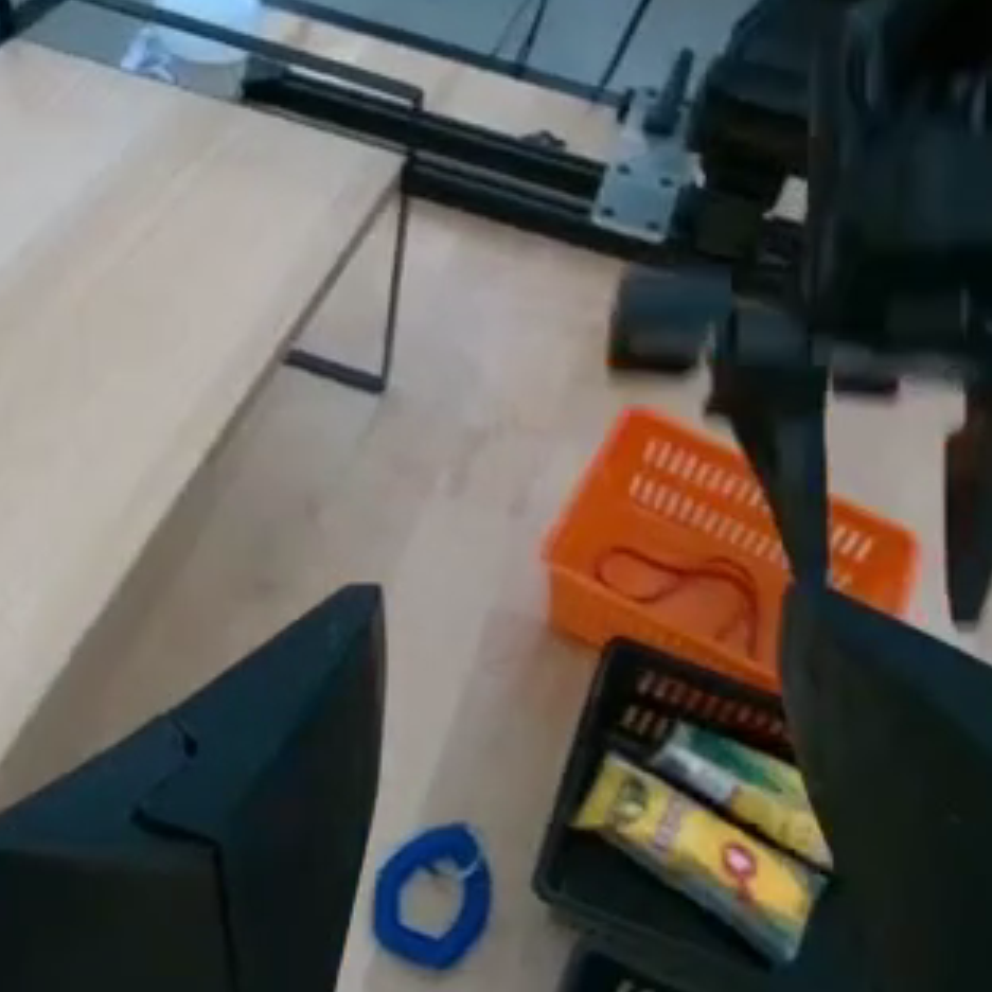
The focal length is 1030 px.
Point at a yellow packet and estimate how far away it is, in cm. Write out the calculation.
Pixel: (748, 885)
Opposite edges: (592, 783), (804, 925)
Size in the image = sqrt((804 - 592)^2 + (925 - 783)^2) = 255 px
True size ≈ 9.3 cm
Depth = focal length * true size / size in the image = 1030 * 9.3 / 255 = 37.6 cm
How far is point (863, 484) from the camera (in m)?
0.57
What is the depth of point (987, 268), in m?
0.28
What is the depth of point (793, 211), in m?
0.71
